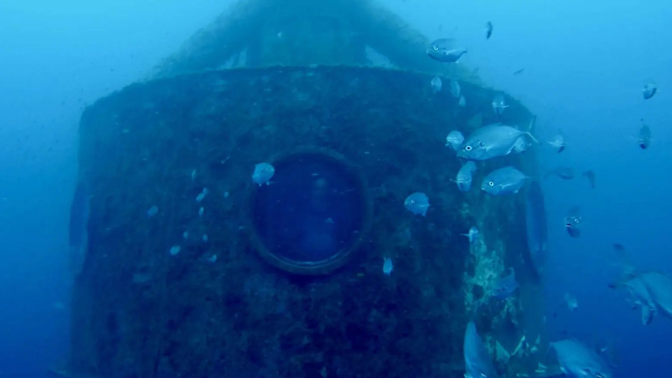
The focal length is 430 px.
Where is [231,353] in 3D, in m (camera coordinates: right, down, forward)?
(-1.28, 2.02, 5.27)

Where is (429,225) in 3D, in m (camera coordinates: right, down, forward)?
(1.24, 0.48, 5.65)

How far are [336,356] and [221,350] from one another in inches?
56.1

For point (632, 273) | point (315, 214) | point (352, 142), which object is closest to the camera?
point (632, 273)

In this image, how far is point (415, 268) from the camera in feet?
18.0

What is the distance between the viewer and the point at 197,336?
17.8 feet

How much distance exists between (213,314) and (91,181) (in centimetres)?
357

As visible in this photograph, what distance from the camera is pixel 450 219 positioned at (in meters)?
5.77

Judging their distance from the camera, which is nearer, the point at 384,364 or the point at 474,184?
the point at 384,364

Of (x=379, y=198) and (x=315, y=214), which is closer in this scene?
(x=379, y=198)

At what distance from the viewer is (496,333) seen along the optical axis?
5.94m

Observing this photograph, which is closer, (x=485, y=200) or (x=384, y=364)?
(x=384, y=364)

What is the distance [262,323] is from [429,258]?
2.26 meters

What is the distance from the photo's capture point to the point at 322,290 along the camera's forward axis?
5.35 metres

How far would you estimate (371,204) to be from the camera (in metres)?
5.55

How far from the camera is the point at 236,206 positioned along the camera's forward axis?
5.65m

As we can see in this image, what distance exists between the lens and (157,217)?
6.02 meters

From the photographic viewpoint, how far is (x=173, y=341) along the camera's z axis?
550 cm

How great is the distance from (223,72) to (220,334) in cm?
360

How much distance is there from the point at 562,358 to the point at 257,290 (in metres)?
3.43

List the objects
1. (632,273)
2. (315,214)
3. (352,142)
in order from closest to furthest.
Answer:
1. (632,273)
2. (352,142)
3. (315,214)

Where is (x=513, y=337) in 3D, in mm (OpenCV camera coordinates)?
(2567, 2157, 6218)

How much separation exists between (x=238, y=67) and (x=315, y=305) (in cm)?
348
